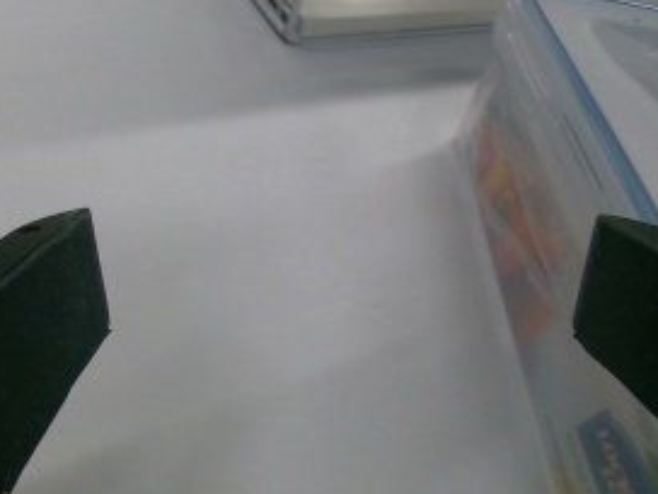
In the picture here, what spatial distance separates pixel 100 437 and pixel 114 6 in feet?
0.676

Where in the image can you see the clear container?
(639, 112)

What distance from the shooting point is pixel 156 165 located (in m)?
0.187

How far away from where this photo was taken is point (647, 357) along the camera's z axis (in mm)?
84

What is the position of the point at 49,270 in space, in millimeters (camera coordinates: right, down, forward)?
(-43, 4, 78)

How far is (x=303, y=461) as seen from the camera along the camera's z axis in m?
0.135

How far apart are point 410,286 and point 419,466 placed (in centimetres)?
5.9

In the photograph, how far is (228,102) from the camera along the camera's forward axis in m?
0.219

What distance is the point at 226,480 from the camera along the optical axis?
0.417 feet

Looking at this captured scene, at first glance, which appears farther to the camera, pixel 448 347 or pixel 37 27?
pixel 37 27

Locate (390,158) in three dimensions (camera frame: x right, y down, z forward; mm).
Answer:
(25, -37, 220)

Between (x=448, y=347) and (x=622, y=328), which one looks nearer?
(x=622, y=328)

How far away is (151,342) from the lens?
145 mm

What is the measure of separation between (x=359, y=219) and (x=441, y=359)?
0.193ft

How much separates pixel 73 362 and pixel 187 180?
110 millimetres

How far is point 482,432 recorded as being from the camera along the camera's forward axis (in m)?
0.152

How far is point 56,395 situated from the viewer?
0.080 m

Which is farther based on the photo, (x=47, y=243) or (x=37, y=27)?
(x=37, y=27)
